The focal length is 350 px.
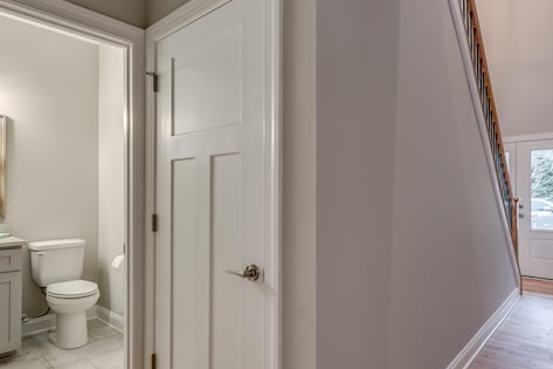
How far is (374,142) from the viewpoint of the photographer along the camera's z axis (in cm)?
148

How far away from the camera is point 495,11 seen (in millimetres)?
5406

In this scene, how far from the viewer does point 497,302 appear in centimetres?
312

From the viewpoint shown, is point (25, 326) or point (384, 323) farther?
point (25, 326)

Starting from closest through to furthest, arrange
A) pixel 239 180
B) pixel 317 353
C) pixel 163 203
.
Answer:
1. pixel 317 353
2. pixel 239 180
3. pixel 163 203

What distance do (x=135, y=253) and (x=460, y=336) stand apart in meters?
2.11

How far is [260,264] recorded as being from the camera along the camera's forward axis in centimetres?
132

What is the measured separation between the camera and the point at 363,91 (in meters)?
1.42

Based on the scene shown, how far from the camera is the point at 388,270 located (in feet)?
5.08

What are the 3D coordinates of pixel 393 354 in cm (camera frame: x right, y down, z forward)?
(53, 76, 155)

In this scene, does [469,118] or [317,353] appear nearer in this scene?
[317,353]

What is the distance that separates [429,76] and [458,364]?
1.81 m

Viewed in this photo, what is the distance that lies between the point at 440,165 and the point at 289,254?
51.2 inches

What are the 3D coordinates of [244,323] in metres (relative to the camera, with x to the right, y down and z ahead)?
(-0.12, 0.55, 1.37)

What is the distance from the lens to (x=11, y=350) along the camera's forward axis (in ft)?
8.28

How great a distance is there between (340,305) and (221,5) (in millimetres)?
1302

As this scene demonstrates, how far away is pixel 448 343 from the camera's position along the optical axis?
83.2 inches

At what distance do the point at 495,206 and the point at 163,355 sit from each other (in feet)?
9.80

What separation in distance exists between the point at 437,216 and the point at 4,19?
12.0 ft

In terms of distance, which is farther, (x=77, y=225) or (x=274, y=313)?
(x=77, y=225)

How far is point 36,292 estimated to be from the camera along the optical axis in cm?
304

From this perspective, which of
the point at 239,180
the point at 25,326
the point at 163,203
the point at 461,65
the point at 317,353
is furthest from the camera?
the point at 25,326

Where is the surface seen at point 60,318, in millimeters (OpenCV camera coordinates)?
(-1719, 1064, 2792)
